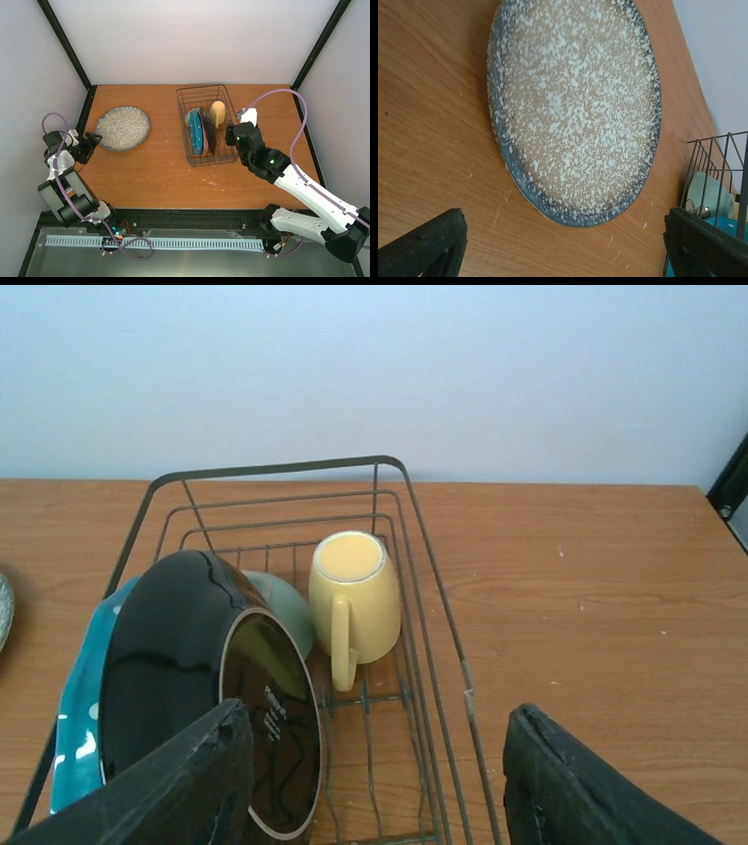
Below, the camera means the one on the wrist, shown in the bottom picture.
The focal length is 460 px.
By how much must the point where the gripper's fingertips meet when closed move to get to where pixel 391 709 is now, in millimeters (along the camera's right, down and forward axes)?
(14, 95, 303)

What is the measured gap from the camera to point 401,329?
485 millimetres

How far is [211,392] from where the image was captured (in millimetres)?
547

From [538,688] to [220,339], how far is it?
488 millimetres

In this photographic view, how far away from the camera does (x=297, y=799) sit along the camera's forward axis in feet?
0.870

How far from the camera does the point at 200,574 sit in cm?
26.1

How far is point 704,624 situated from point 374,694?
337 millimetres

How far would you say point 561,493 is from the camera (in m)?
0.595

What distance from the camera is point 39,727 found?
0.393 metres

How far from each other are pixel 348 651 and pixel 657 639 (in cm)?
30.6

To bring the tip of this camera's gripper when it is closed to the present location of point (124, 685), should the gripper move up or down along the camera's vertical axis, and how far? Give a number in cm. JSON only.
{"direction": "down", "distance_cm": 2.2}

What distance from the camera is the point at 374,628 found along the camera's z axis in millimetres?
369

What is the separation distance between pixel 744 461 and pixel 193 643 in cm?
67.0

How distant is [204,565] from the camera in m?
0.269

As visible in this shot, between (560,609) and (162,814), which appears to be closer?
(162,814)

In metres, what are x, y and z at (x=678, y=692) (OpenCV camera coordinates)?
(0.271, 0.116, 0.402)

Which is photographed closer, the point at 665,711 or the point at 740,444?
the point at 665,711

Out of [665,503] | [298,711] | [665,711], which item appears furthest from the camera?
[665,503]

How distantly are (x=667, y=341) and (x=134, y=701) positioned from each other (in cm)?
58.4

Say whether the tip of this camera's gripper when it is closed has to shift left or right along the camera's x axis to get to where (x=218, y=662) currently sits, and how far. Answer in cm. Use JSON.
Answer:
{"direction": "left", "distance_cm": 7.9}

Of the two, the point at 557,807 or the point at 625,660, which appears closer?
the point at 557,807

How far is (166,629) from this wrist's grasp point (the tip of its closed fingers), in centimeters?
16.6

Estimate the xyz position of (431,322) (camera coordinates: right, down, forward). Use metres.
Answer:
(0.060, -0.254, 0.478)

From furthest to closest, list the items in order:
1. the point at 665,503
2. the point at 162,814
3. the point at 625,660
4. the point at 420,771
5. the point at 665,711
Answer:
the point at 665,503 > the point at 625,660 > the point at 665,711 > the point at 420,771 > the point at 162,814

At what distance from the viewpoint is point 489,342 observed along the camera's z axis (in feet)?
1.606

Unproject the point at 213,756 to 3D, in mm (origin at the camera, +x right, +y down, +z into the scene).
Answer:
(-26, 32, 74)

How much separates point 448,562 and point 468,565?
0.077 feet
